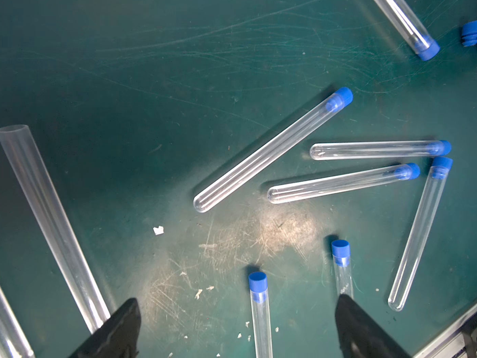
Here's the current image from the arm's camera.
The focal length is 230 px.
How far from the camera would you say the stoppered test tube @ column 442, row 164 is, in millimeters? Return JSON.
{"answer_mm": 240}

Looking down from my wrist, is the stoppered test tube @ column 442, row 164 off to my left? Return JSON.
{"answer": false}

